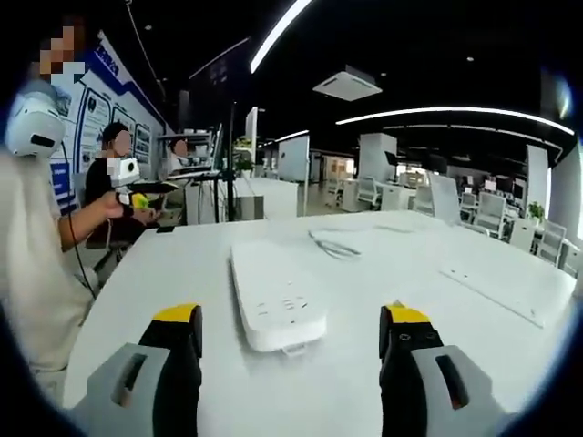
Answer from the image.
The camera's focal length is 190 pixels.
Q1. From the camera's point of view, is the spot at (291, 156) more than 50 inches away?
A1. yes

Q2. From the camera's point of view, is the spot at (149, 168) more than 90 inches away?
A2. yes

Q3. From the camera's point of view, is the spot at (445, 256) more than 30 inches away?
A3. no

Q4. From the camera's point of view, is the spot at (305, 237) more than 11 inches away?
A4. yes

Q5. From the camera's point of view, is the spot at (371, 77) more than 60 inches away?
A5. yes

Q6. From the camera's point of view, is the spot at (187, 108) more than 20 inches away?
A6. yes

